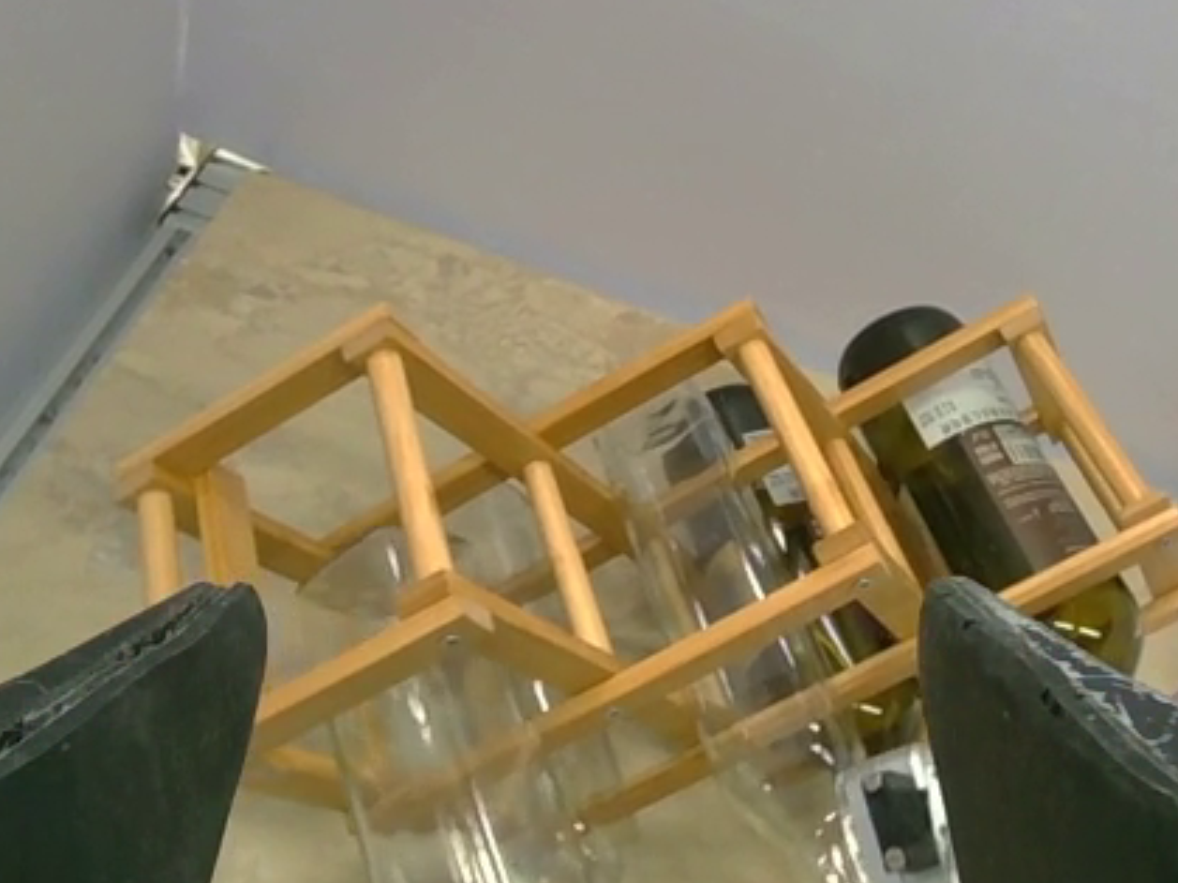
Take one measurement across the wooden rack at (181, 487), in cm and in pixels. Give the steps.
Actual size ≈ 19.6 cm
Edges: (656, 349), (662, 796)
Size in pixels = √((662 - 656)² + (796 - 349)²) = 447 px
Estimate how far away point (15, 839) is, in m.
0.089
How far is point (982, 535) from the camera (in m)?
0.551
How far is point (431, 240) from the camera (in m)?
0.825
